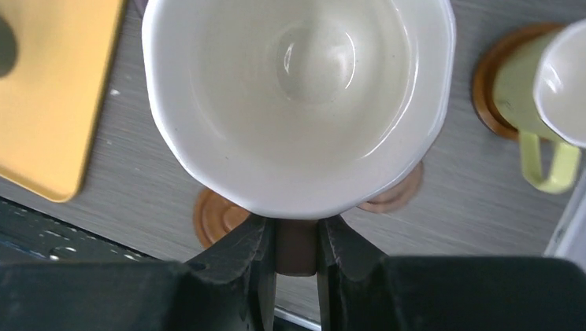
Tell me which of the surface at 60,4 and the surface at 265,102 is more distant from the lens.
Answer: the surface at 60,4
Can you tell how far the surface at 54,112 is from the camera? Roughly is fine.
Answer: 44 cm
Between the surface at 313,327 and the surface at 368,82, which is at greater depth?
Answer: the surface at 313,327
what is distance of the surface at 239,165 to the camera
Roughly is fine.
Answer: 11 cm
